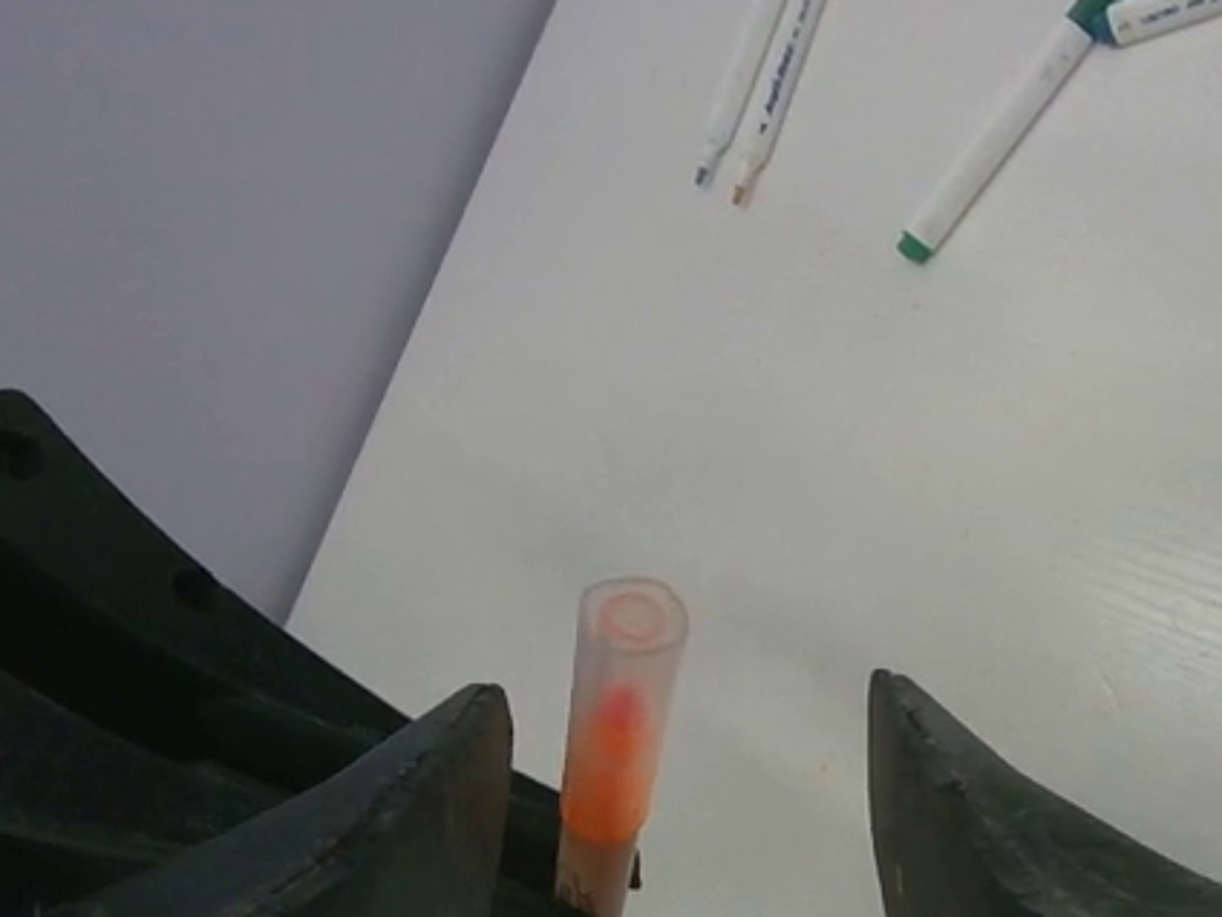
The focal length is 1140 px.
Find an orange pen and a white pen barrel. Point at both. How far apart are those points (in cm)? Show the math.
Orange pen: at (635, 621), depth ≈ 13.7 cm
White pen barrel: at (1056, 59), depth ≈ 38.0 cm
Offset across the image ≈ 21.4 cm
Depth offset = 38.0 - 13.7 = 24.3 cm
Distance = sqrt(offset across the image^2 + depth offset^2) = sqrt(21.4^2 + 24.3^2) = 32.4 cm
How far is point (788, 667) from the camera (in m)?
0.396
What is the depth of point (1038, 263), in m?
0.368
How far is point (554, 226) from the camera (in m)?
0.610
